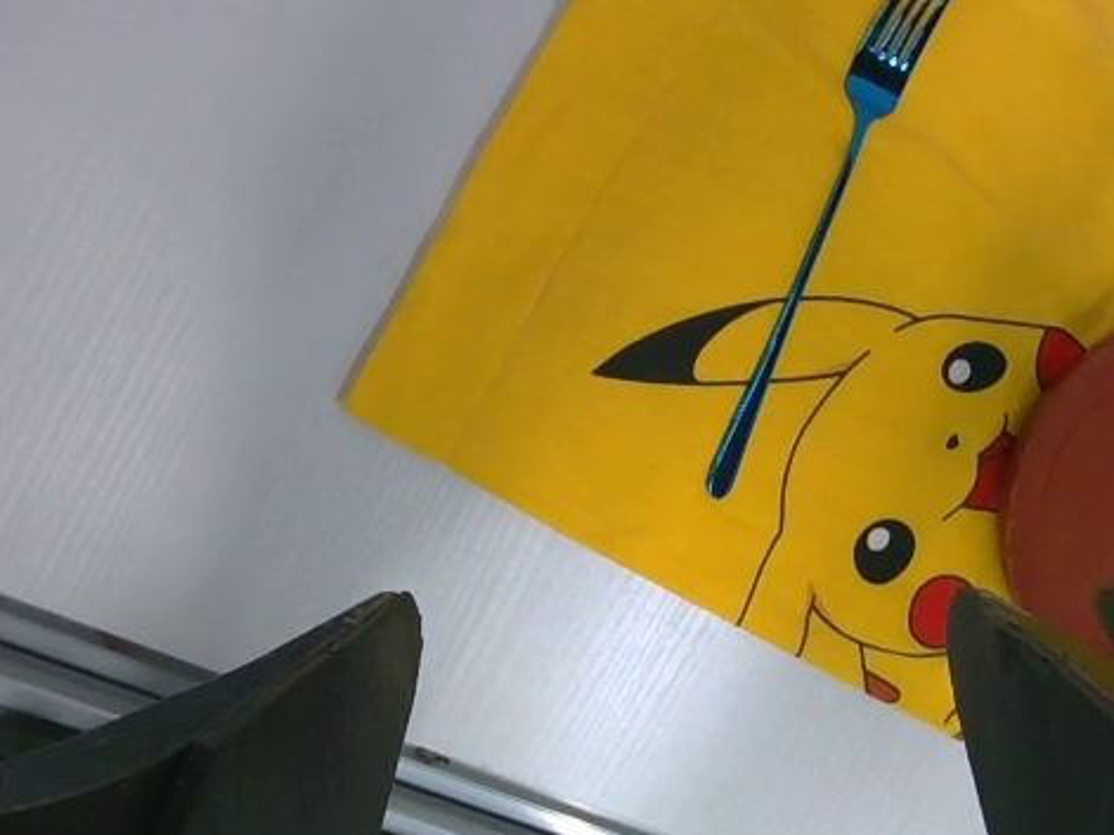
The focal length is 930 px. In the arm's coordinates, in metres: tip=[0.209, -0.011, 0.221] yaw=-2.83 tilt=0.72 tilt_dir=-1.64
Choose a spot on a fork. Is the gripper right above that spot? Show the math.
Fork: pixel (895, 41)
Spot straight below the gripper: (512, 434)
Offset right in the image ~ 0.146 m
Offset up in the image ~ 0.143 m
Image right, in the arm's axes = (cos(yaw), sin(yaw)) = (cos(-2.83), sin(-2.83)) = (-0.952, -0.307)
Image up, in the arm's axes = (-sin(yaw), cos(yaw)) = (0.307, -0.952)
Move = offset right * image right + offset up * image up = 0.146 * (-0.952, -0.307) + 0.143 * (0.307, -0.952) = (-0.095, -0.181) m
Target = tip + move = (0.209, -0.011) + (-0.095, -0.181) = (0.114, -0.192) m
Length of the move = sqrt((-0.095)**2 + (-0.181)**2) = 0.204 m
Lined up (within 0.02 m)? 0.204 >= 0.02, so no
